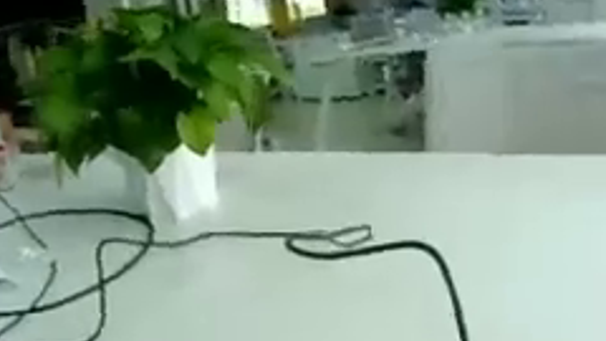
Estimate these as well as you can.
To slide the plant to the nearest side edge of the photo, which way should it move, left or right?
left
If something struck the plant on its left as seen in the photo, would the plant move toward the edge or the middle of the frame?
the middle
